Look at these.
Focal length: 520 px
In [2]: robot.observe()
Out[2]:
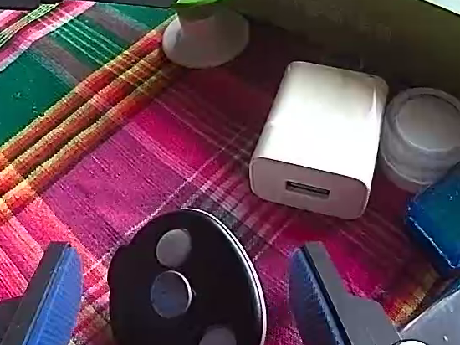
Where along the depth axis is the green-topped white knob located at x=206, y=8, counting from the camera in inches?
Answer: 6.7
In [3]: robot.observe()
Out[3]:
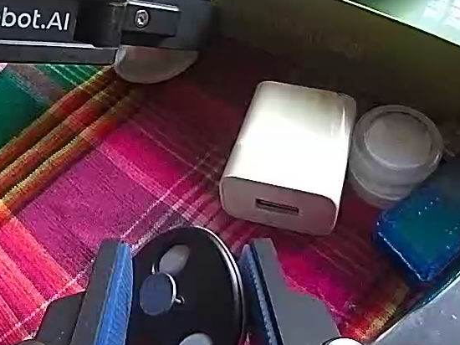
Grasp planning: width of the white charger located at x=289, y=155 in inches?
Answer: 1.3
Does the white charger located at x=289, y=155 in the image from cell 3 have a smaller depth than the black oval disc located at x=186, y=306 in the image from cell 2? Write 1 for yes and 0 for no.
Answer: 0
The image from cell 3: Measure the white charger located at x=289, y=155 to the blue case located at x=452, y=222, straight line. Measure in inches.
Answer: 2.0
